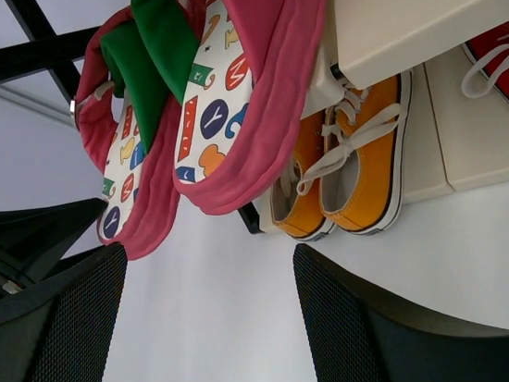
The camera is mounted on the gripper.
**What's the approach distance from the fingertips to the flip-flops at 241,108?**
85 millimetres.

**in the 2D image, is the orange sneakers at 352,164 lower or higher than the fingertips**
Higher.

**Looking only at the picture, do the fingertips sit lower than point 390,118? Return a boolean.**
True.

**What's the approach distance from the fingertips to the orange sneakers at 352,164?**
189 millimetres.

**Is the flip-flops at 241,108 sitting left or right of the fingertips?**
Right.

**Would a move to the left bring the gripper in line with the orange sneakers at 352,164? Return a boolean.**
False

